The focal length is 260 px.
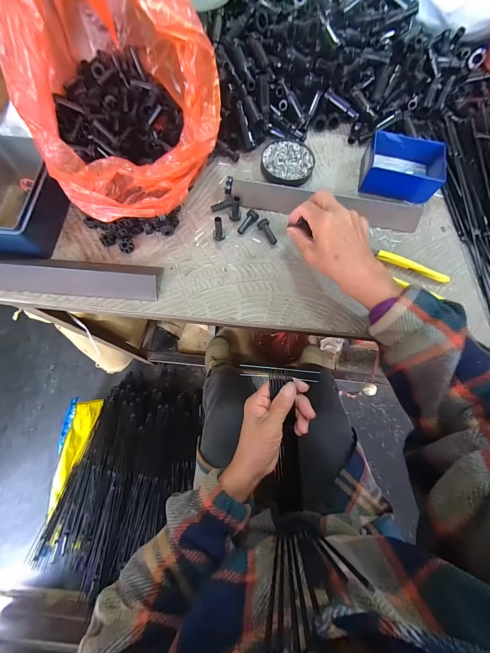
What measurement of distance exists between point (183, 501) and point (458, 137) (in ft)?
2.31

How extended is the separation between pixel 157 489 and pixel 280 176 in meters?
0.93

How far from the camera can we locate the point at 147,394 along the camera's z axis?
100.5 centimetres

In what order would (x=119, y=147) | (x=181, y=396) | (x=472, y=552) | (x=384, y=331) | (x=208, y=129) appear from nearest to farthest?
1. (x=472, y=552)
2. (x=384, y=331)
3. (x=208, y=129)
4. (x=119, y=147)
5. (x=181, y=396)

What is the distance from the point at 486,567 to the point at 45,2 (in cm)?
72.6

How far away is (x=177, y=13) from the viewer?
29.1cm

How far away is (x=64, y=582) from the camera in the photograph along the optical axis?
914mm

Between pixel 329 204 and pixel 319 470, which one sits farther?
pixel 319 470

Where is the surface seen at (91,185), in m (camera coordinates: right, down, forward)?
(-0.178, -0.164, 0.305)

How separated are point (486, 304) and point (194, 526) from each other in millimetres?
475

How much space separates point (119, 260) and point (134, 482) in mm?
792

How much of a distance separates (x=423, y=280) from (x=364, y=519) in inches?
15.17

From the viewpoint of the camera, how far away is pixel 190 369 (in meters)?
1.15

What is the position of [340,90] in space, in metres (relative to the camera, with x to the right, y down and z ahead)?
(0.160, -0.395, 0.439)

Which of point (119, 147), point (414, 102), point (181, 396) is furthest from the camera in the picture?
point (181, 396)

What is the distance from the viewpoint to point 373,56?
1.438ft

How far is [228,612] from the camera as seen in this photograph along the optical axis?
0.758 feet

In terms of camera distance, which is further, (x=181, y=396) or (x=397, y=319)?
(x=181, y=396)

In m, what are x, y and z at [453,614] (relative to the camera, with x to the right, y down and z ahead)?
(0.133, 0.184, 0.168)

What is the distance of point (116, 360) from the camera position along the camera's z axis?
1.11 meters

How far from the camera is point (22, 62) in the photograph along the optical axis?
282 mm

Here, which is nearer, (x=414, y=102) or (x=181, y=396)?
(x=414, y=102)

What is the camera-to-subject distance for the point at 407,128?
451mm
